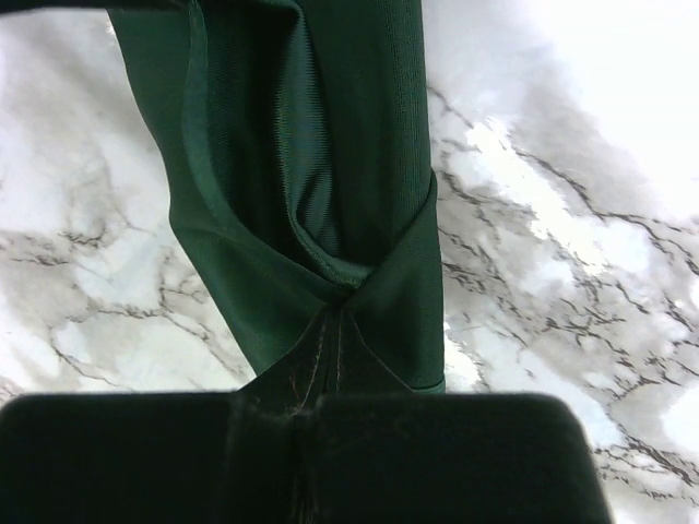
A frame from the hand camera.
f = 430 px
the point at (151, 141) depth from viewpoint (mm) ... 148
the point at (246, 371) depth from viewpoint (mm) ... 178
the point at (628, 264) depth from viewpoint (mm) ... 141
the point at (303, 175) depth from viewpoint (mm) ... 132
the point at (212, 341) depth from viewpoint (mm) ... 174
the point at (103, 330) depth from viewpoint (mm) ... 180
